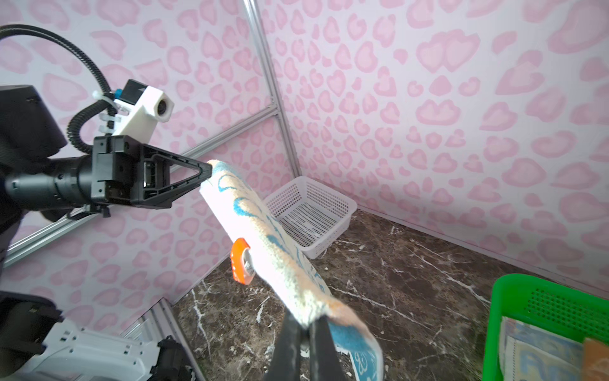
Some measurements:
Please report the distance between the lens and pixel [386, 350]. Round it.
0.50 m

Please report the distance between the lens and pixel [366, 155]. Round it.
0.77 m

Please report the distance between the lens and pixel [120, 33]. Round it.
0.55 m

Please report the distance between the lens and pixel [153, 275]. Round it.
0.74 m

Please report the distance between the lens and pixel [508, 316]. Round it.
0.48 m

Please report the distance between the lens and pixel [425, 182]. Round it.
0.67 m

